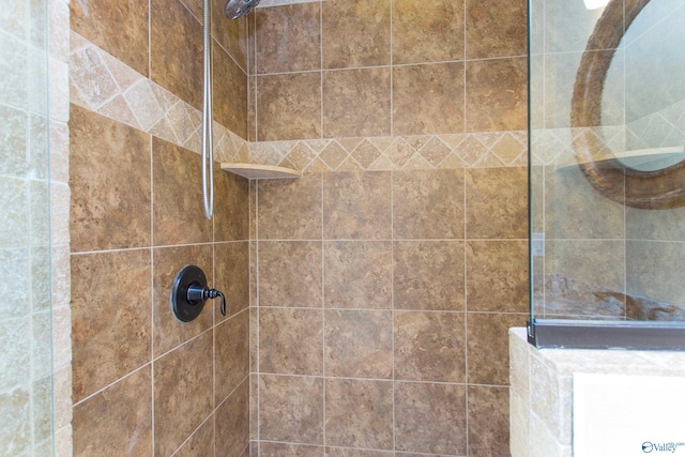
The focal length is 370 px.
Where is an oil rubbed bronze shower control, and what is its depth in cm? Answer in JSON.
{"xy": [192, 293], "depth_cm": 111.7}
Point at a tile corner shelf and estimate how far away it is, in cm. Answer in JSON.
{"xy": [260, 171], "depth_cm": 137.8}
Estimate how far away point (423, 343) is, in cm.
144.7
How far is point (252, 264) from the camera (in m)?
1.541
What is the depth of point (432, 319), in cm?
144.5
